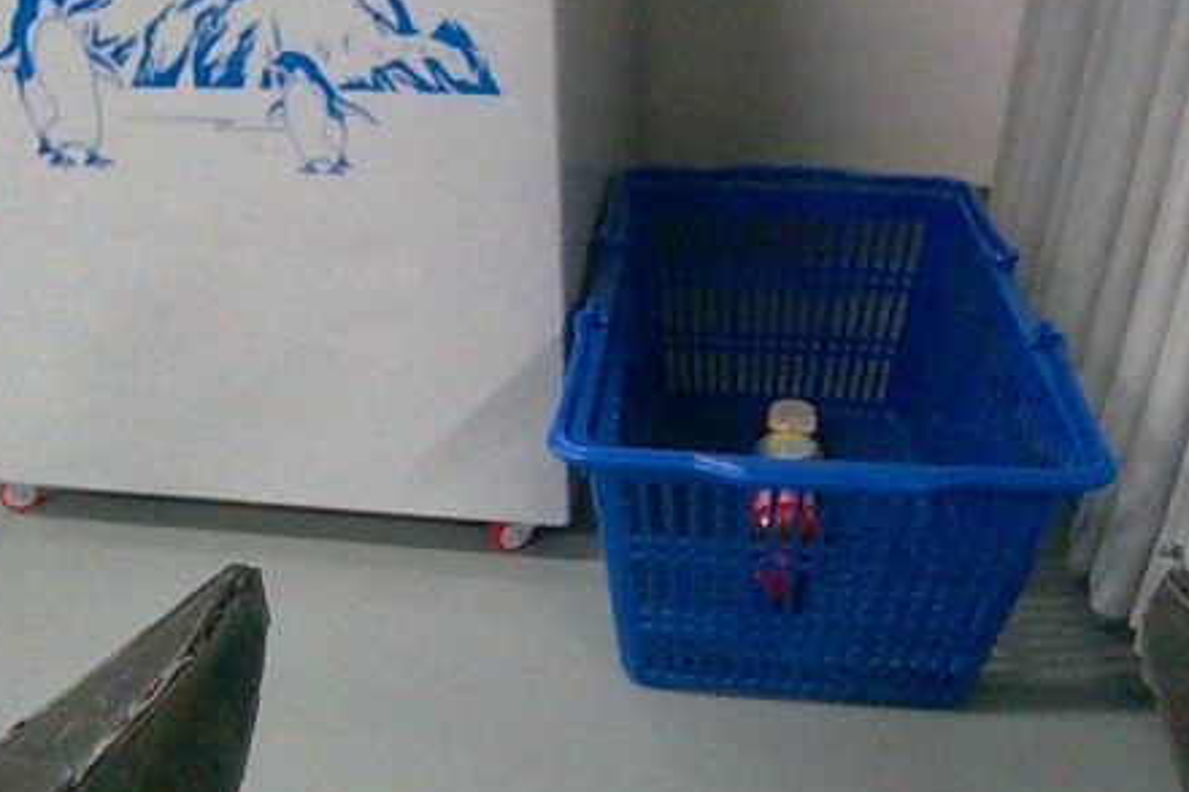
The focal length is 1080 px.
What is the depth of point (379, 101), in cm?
70.5
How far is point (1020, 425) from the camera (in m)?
0.735
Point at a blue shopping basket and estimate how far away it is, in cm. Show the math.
Position in the image: (909, 571)
Edges: (559, 414), (1111, 458)
Span in the image = √((1111 - 559)² + (458 - 414)²) = 554 px
True span ≈ 33.1 cm
Distance from the camera = focal length · true span / span in the image = 1080 · 33.1 / 554 = 64.5 cm
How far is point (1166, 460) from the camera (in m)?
0.755
